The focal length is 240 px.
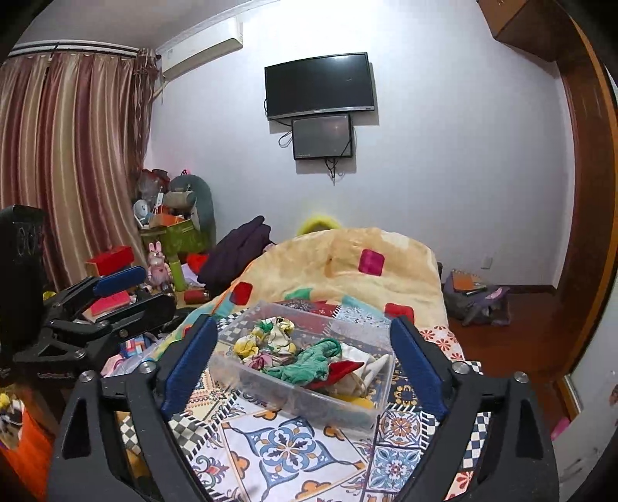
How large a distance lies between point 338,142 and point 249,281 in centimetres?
105.6

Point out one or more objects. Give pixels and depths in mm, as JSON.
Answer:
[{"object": "TV", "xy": [321, 87], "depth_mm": 1263}]

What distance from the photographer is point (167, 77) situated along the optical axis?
1.538 m

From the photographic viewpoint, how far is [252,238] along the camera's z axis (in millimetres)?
1070

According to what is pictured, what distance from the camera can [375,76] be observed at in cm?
119.4

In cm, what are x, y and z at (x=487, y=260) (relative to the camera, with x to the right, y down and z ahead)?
(138.5, 3.3, 138.9)

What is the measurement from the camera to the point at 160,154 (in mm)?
1873

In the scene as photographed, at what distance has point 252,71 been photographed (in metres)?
1.391

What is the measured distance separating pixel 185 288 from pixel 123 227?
3.263ft

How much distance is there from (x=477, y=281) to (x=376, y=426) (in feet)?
4.574

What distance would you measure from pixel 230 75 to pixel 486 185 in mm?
2085

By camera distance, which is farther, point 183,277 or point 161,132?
point 161,132

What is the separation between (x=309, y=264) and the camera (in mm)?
851

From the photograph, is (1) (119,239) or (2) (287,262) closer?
(2) (287,262)

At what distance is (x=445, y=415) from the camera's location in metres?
0.054

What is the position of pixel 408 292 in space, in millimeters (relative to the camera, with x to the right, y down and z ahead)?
(336, 116, 698)

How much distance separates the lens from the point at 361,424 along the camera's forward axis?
0.232m

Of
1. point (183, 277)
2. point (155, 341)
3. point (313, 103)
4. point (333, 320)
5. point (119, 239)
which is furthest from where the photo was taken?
point (119, 239)
